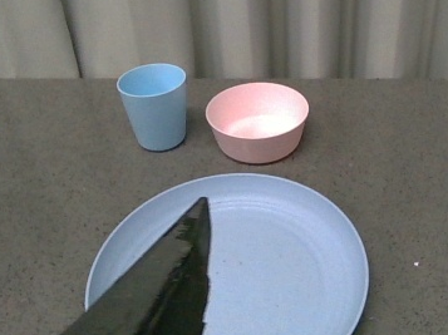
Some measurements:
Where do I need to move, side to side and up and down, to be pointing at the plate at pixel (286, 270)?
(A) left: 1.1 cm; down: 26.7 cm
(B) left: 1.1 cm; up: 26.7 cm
(A) left: 1.1 cm; down: 26.7 cm

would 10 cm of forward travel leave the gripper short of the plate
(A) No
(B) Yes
(B) Yes

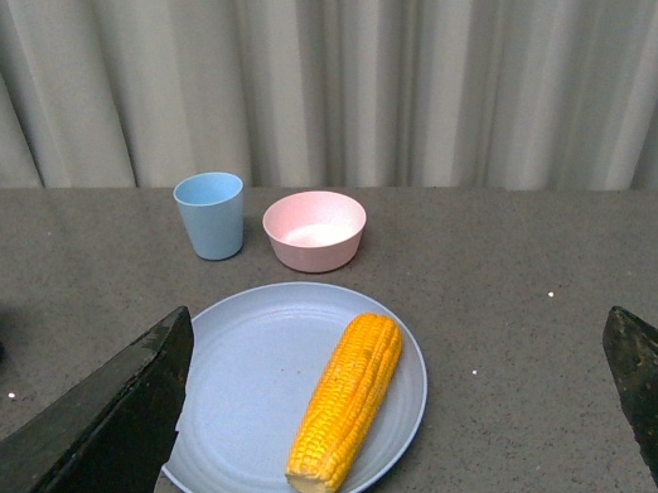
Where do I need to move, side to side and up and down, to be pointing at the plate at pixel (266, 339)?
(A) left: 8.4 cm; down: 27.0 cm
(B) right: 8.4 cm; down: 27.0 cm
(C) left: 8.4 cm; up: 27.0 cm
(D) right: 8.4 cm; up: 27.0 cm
(A) left: 8.4 cm; down: 27.0 cm

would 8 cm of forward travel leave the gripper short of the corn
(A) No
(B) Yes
(B) Yes

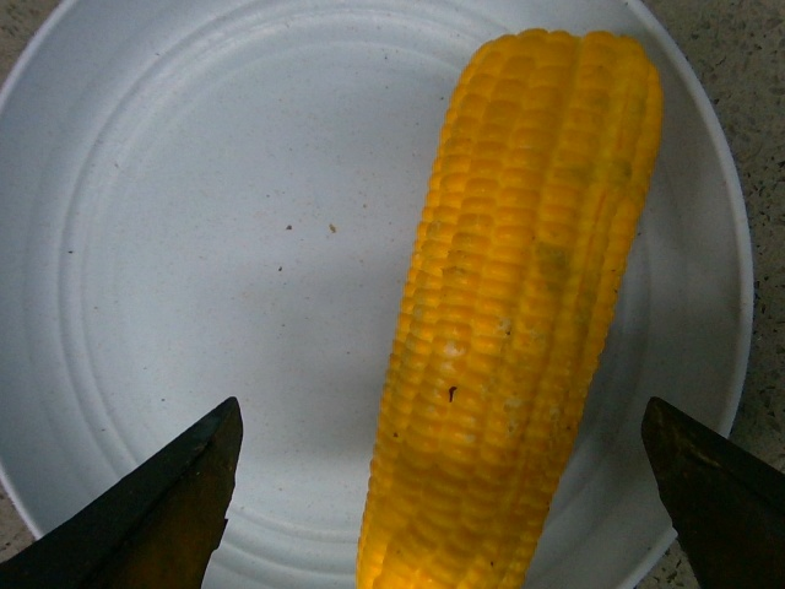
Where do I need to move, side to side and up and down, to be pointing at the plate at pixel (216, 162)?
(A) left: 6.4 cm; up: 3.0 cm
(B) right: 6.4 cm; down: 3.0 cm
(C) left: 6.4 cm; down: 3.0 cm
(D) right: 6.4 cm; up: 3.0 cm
(A) left: 6.4 cm; up: 3.0 cm

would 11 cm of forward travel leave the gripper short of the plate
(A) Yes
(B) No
(B) No

